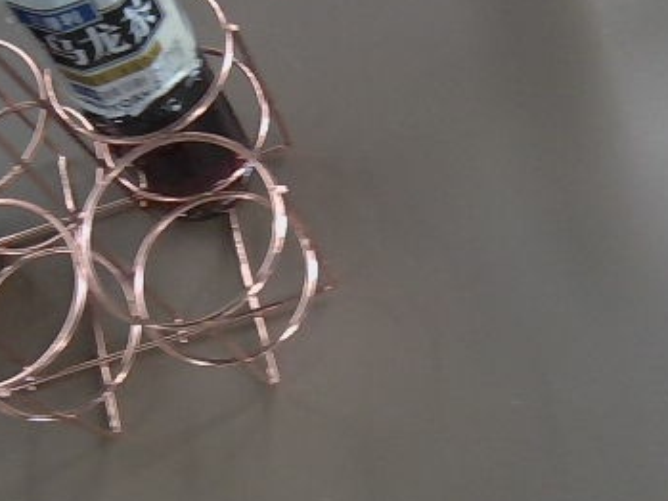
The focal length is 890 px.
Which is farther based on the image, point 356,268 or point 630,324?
point 356,268

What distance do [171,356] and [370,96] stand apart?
0.181 m

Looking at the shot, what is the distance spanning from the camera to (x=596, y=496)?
0.407 metres

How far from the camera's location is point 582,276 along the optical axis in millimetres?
448

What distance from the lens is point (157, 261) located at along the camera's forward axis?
486mm

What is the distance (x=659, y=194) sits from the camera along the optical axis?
1.502 ft

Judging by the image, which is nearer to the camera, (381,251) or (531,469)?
(531,469)

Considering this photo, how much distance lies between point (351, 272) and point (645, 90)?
0.184 metres

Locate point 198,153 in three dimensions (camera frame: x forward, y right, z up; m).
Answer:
(0.447, -0.067, 0.048)

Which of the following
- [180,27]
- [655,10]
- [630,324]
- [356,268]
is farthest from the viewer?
[655,10]

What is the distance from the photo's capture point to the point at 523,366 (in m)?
0.435

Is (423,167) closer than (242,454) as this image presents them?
No

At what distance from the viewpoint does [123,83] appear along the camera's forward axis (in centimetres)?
38.2

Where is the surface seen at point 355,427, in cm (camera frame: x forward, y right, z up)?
(43.6, 1.0, -8.8)

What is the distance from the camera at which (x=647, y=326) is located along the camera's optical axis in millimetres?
433

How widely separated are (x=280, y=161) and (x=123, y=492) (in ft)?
0.643

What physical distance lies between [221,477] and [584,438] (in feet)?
0.583

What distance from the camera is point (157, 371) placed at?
46.2 centimetres

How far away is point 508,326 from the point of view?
0.444 m

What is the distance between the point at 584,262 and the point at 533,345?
0.051m

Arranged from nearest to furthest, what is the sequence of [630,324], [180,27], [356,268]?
[180,27]
[630,324]
[356,268]

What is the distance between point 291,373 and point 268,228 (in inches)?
3.25

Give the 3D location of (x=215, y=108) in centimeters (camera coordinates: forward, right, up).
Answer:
(43.7, -5.7, 6.9)
